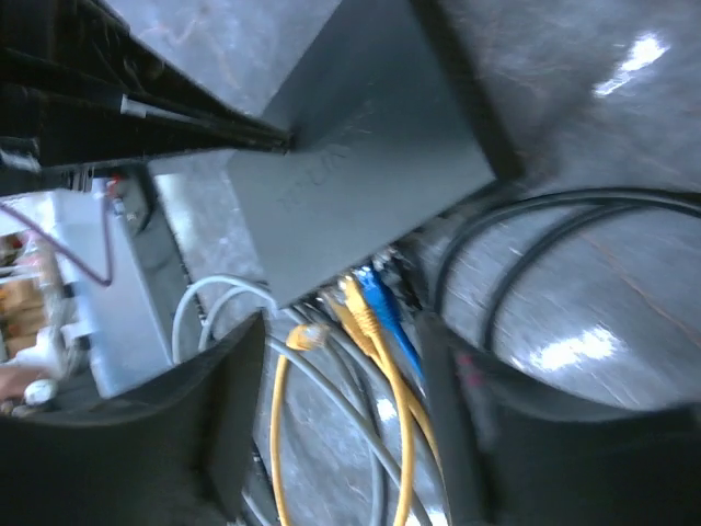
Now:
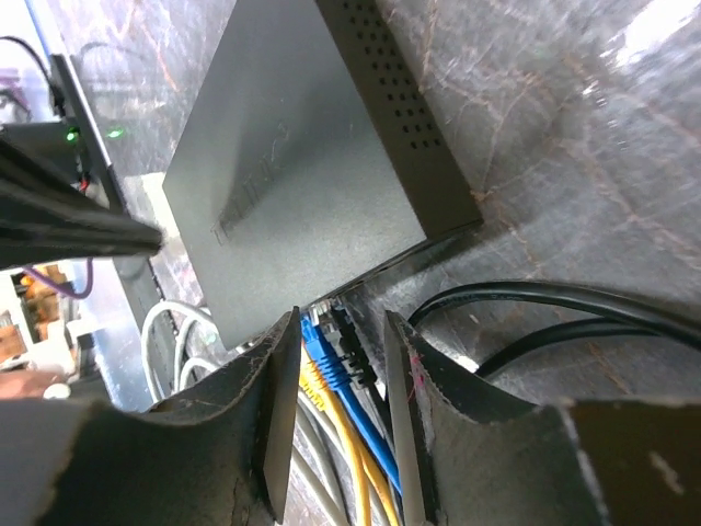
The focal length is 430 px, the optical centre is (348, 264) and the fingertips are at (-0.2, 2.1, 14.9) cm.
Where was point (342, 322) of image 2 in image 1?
[401, 268]
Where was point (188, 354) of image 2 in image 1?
[214, 335]
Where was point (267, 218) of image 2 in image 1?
[342, 182]
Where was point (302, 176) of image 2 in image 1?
[383, 143]
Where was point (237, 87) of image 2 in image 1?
[325, 75]
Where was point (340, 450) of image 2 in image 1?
[384, 393]
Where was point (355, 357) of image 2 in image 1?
[411, 297]
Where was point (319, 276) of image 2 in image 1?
[389, 225]
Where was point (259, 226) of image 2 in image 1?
[332, 189]
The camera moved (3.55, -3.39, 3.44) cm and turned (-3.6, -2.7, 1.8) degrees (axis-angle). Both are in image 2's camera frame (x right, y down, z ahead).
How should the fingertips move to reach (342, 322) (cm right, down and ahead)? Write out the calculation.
Same point in image 1: (401, 268)
Lens distortion: small
Without the rotation = (401, 268) rotated by (3.6, 2.7, -1.8) degrees = (421, 239)
Disparity in y = 239 - 322 = -83 px
Pixels from centre = 239 - 264 = -25 px
Depth = (focal length × move down - pixels from centre × move ahead) / disparity = (430 × (-3.39) - (-25) × 3.44) / (-83) = (-1457.7 - (-86)) / (-83) = -1371.7 / (-83) = 16.5 cm
Right of the camera = (x - centre x) × depth / focal length = (342 - 348) × 16.5 / 430 = -0.2 cm
Down from the camera = (y - centre y) × depth / focal length = (322 - 264) × 16.5 / 430 = 2.2 cm
Offset = (right, down, depth) - fingertips = (-0.2, 2.2, 16.5) - (-0.2, 2.1, 14.9) = (0.0, 0.1, 1.6) cm
Would the fingertips close on that exact spot? maybe
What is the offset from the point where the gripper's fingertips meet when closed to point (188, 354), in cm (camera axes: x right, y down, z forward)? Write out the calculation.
Same point in image 1: (214, 335)
Lens distortion: small
Without the rotation = (214, 335) rotated by (3.6, 2.7, -1.8) degrees = (239, 310)
Disparity in x = 239 - 188 = 51 px
Pixels from centre = 239 - 348 = -109 px
Depth = (focal length × move right - pixels from centre × move ahead) / disparity = (430 × 3.55 - (-109) × 3.44) / 51 = (1526.5 - (-374.96)) / 51 = 1901.46 / 51 = 37.3 cm
Right of the camera = (x - centre x) × depth / focal length = (188 - 348) × 37.3 / 430 = -13.9 cm
Down from the camera = (y - centre y) × depth / focal length = (354 - 264) × 37.3 / 430 = 7.8 cm
Offset = (right, down, depth) - fingertips = (-13.9, 7.8, 37.3) - (-0.2, 2.1, 14.9) = (-13.7, 5.7, 22.4) cm
Would the fingertips close on that exact spot? no
